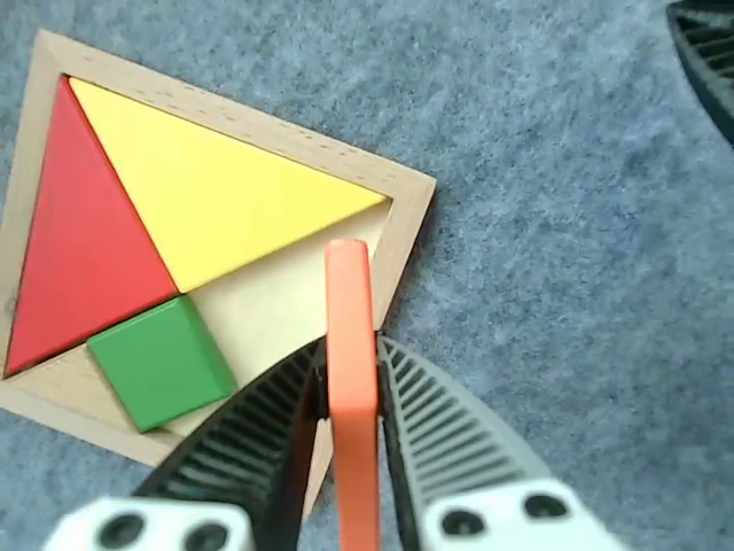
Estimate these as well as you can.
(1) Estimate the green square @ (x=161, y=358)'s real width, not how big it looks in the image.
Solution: 0.038 m
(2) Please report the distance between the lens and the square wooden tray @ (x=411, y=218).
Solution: 0.148 m
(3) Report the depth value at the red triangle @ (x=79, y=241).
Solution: 0.159 m
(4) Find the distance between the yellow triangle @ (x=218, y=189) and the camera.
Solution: 0.151 m
